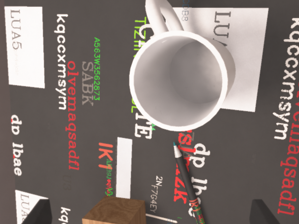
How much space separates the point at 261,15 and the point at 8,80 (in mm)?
456

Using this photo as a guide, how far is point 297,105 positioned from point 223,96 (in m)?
0.11

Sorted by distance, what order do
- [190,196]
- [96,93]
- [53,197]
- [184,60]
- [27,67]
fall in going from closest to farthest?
1. [184,60]
2. [190,196]
3. [96,93]
4. [27,67]
5. [53,197]

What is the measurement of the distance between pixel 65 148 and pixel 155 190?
11.9cm

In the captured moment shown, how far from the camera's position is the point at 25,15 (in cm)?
32.6

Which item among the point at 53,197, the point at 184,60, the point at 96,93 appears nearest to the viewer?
the point at 184,60

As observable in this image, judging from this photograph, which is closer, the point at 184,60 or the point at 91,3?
the point at 184,60

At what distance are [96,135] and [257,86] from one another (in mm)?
180

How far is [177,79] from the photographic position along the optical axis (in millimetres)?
277

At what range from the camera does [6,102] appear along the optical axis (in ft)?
1.74

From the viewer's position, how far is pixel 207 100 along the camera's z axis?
0.27m

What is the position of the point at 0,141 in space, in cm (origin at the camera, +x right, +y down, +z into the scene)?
(-27.5, 5.4, 52.7)

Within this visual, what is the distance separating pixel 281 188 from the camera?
269mm

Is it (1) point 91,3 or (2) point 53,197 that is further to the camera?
(2) point 53,197

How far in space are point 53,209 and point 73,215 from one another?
0.03 metres

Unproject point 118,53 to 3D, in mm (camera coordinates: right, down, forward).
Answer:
(-33, -61, 297)

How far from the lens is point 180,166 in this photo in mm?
290

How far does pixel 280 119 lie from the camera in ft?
0.84

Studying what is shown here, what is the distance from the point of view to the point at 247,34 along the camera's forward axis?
0.828ft

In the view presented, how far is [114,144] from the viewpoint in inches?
12.61

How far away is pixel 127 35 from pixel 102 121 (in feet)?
0.32

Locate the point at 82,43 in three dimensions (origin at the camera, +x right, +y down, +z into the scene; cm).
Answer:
(-7.3, -7.4, 30.9)
